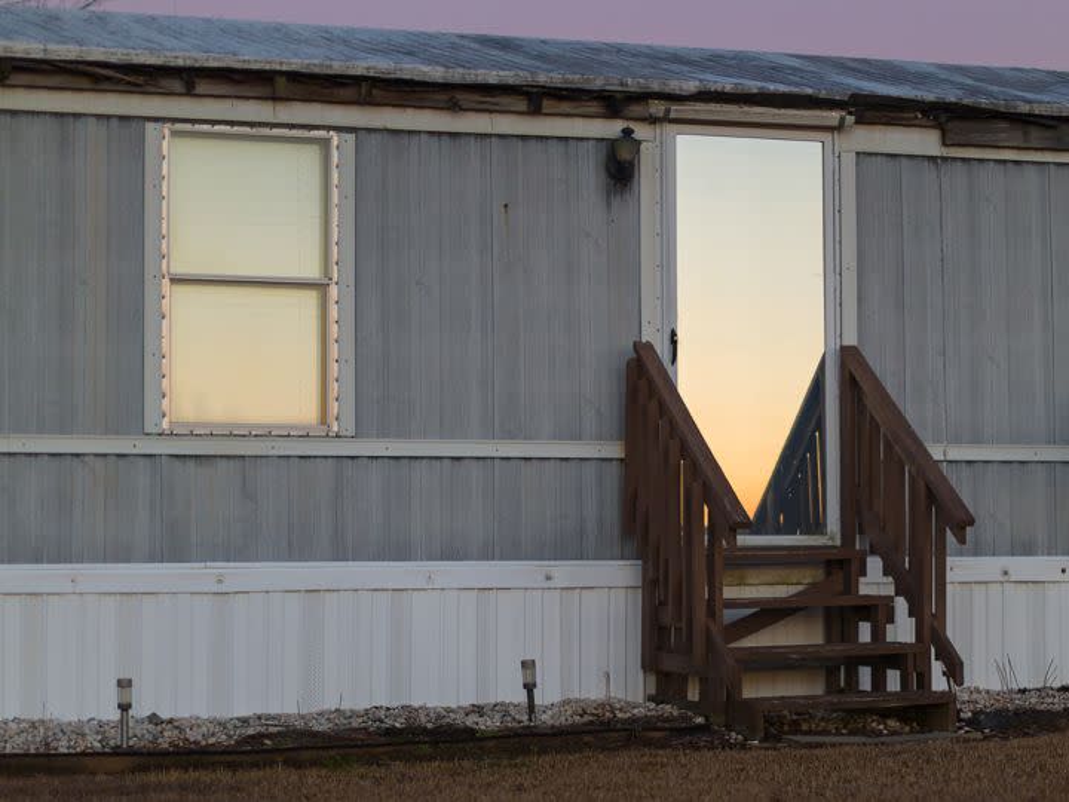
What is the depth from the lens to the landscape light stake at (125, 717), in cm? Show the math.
Opposite edges: (124, 677), (124, 747)
True size across the line of sight ≈ 29.2 cm
Size in pixels = 747 − 677 = 70 px
Focal length ≈ 2100 px
Depth = focal length × true size / size in pixels = 2100 × 29.2 / 70 = 876.0 cm
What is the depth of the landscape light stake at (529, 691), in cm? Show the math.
Opposite edges: (528, 658), (531, 724)
True size across the line of sight ≈ 29.9 cm
Size in pixels = √((531 − 528)² + (724 − 658)²) = 66 px
Depth = focal length × true size / size in pixels = 2100 × 29.9 / 66 = 951.4 cm
